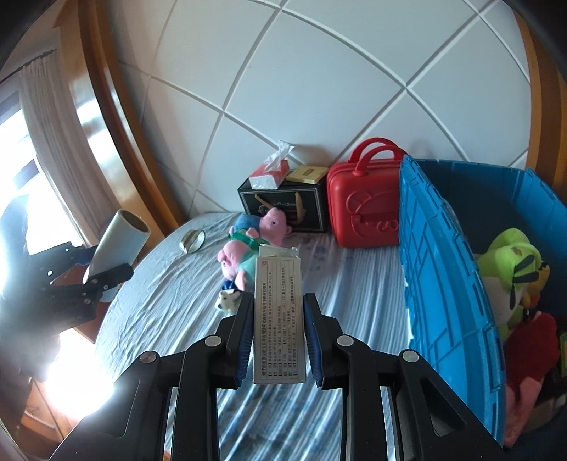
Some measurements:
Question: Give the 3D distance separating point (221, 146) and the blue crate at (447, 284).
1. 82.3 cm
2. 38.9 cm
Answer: 1.

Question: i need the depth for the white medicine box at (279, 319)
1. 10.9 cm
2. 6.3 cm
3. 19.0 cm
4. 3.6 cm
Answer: 1.

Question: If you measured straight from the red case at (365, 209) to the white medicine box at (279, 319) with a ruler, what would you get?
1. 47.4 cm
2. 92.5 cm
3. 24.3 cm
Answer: 1.

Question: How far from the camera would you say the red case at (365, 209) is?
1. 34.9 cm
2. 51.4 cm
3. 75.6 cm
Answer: 2.

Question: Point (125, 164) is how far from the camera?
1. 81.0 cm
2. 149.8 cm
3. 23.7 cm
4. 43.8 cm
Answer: 1.

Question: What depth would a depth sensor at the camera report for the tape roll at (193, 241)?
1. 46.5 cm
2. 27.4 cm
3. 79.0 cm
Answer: 3.

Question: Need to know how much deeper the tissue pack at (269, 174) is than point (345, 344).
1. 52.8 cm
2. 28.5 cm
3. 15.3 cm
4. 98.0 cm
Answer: 1.

